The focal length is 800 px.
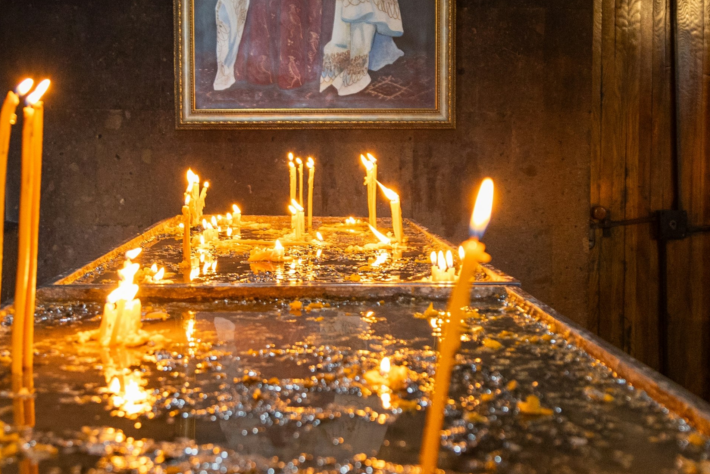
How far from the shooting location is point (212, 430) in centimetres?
102

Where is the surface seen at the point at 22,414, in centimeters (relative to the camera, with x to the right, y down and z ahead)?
(-45, 24, 105)

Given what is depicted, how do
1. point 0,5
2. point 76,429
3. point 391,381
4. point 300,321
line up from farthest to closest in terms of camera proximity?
point 0,5, point 300,321, point 391,381, point 76,429

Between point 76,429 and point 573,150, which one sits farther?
point 573,150

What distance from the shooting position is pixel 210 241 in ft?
9.30

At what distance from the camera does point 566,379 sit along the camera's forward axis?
1263mm

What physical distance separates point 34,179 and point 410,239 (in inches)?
72.5

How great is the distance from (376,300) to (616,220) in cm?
378

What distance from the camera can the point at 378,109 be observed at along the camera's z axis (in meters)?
4.63

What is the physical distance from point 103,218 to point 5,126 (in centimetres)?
357

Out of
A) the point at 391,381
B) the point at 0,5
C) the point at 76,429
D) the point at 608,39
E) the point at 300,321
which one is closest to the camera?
the point at 76,429

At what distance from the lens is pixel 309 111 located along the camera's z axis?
461cm

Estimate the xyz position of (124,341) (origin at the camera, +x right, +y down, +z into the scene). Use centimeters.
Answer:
(-42, 19, 144)

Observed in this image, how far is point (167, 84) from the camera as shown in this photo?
4542 mm

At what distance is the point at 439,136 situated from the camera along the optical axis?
4.70 meters

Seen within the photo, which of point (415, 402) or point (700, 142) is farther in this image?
point (700, 142)

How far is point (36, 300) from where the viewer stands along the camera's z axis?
1.77 meters

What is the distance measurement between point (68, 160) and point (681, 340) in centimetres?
405

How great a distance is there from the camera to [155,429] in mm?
1015

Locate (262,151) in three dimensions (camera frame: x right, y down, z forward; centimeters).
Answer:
(-55, -50, 463)

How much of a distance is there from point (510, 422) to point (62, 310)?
3.46ft

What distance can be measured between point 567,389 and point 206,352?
1.99 feet

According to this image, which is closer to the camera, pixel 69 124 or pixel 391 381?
pixel 391 381
